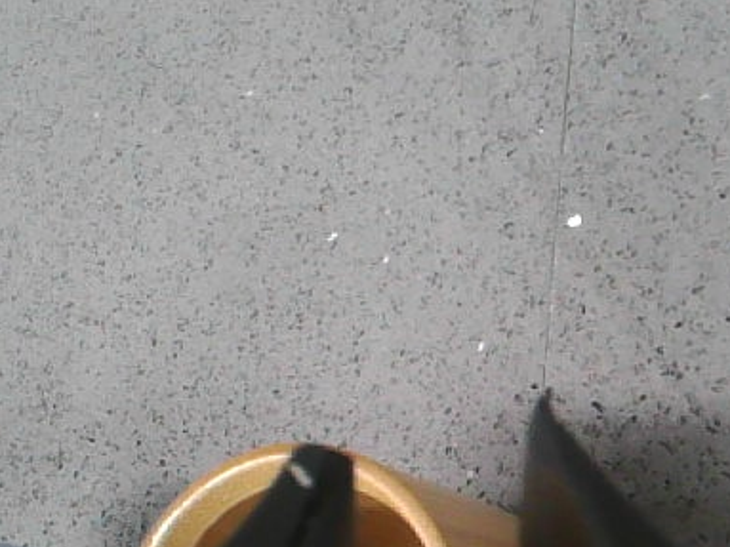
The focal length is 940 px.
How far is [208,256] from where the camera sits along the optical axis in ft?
1.36

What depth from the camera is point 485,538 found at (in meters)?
0.19

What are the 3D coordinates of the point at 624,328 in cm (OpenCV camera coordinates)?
(8.6, 1.8, 30.8)

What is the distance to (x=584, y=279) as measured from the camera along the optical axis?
32.1 cm

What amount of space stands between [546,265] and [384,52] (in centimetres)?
13.3

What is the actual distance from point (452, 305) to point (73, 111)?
26.0 centimetres

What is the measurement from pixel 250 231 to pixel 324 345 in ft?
0.23

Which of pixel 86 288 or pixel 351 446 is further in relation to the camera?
pixel 86 288

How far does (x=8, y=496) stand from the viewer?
42.0 centimetres

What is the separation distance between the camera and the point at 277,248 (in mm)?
395

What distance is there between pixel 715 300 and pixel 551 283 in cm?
5.6

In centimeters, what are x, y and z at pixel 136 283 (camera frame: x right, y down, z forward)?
(-10.3, 0.4, 43.0)

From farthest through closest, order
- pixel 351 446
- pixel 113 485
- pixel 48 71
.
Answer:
1. pixel 48 71
2. pixel 113 485
3. pixel 351 446

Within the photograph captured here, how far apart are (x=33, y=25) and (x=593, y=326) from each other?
38.8cm

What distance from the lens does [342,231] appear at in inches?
15.01

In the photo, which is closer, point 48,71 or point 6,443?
point 6,443

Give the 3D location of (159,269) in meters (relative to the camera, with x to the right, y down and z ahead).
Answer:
(-0.092, -0.002, 0.426)

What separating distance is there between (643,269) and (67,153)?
30.8cm

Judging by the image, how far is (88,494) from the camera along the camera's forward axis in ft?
1.31

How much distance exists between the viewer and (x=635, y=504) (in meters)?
0.29

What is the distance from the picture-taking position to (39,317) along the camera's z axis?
45.3cm

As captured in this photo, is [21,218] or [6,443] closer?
[6,443]

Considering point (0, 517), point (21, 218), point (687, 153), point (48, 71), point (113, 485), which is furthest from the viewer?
point (48, 71)
